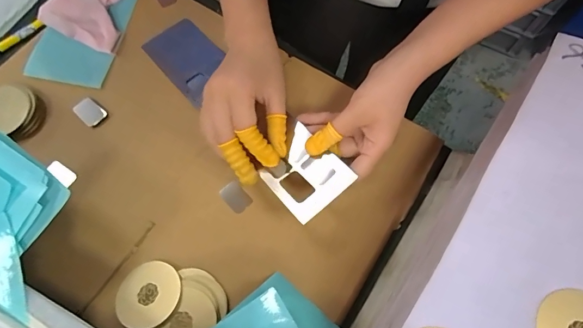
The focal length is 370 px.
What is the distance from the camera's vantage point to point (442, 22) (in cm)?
33.5

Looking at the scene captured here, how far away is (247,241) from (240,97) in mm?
142

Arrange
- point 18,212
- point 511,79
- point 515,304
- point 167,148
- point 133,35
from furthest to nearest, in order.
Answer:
point 511,79, point 133,35, point 167,148, point 18,212, point 515,304

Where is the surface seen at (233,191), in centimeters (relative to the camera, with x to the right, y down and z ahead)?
(-6.0, 2.9, 38.6)

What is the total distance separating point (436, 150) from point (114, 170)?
1.138ft

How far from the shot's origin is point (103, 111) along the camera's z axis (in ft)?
1.357

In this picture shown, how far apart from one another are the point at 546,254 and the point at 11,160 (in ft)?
1.397

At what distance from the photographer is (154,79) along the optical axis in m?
0.431

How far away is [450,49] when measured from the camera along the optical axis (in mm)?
336

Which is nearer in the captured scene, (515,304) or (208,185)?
(515,304)

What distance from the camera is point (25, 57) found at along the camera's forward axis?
441 millimetres

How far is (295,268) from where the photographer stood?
14.06 inches

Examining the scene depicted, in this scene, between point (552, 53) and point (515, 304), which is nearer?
point (515, 304)

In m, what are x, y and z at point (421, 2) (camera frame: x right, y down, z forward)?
(0.159, -0.198, 0.447)

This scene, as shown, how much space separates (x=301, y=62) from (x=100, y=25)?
0.245 meters

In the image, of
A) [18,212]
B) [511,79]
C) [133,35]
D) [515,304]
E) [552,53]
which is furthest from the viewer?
[511,79]

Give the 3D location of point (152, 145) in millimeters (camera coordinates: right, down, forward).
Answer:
(-151, -20, 405)

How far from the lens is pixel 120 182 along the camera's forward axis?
1.273 feet

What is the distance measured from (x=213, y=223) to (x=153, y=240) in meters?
0.061

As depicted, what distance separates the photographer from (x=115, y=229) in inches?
14.57

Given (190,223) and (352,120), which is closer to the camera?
(352,120)

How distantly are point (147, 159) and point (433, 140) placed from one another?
0.312 meters

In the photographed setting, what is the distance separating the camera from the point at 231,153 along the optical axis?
0.337m
